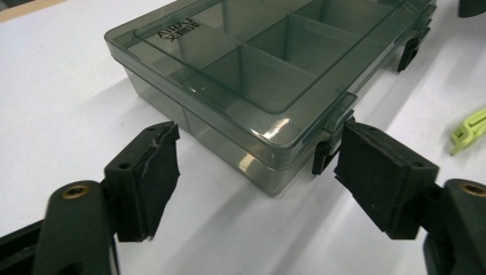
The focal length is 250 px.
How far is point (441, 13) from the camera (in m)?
0.250
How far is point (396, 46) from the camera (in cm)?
14.8
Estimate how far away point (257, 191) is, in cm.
13.2
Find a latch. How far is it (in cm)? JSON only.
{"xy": [320, 158], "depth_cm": 12.2}
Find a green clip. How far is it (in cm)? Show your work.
Location: (469, 130)
Opposite edges: (461, 123), (476, 140)
Size in the image = sqrt((476 - 461)^2 + (140 - 123)^2) = 23 px
Physical size: about 1.2 cm
Distance from the camera = focal length * physical size / size in the image = 250 * 1.2 / 23 = 13.0 cm
